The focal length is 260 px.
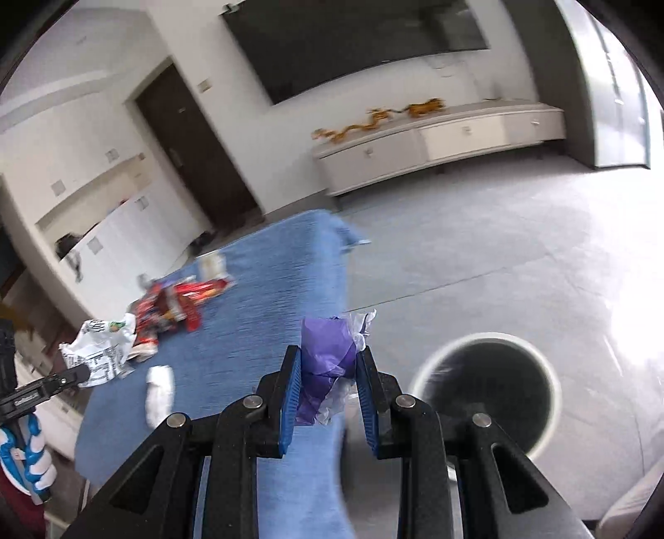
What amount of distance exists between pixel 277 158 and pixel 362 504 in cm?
190.3

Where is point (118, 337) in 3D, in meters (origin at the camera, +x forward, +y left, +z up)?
(0.197, 0.221, -0.051)

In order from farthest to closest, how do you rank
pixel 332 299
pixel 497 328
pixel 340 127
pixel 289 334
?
pixel 340 127 → pixel 497 328 → pixel 332 299 → pixel 289 334

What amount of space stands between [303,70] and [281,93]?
212 mm

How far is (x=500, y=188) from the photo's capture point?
1.081 m

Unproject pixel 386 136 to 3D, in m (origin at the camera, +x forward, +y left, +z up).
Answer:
(1.234, -0.327, 0.866)

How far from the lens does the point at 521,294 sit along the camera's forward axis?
2.139 feet

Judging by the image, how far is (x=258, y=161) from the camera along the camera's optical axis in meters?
1.634

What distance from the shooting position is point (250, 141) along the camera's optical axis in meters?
1.524

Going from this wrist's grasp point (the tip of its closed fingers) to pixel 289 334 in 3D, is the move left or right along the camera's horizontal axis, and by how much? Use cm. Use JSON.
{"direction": "left", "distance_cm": 4.4}

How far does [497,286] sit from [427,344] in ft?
1.068

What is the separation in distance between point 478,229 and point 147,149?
2.909m

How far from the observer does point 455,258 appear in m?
0.892

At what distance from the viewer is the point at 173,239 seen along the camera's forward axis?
2.250 metres

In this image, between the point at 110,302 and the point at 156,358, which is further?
the point at 110,302

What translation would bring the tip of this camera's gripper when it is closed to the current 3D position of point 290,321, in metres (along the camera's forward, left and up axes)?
(0.161, 0.044, -0.002)

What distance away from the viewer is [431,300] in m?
0.806

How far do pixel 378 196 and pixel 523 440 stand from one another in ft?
4.905

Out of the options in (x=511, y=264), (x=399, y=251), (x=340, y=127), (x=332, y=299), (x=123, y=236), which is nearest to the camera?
(x=332, y=299)

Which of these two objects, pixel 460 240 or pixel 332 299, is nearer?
pixel 332 299

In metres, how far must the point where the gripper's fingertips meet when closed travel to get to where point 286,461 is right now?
0.124

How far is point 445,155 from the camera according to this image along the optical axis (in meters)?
1.266

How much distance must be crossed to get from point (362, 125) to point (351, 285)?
106.9 centimetres

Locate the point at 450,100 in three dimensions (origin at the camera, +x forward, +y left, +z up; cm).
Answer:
(121.2, -81.2, 125.6)

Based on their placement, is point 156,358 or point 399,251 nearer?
point 156,358

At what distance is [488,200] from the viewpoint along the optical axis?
105.3 cm

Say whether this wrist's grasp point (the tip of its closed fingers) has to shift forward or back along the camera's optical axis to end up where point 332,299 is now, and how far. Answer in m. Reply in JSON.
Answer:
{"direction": "forward", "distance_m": 0.233}
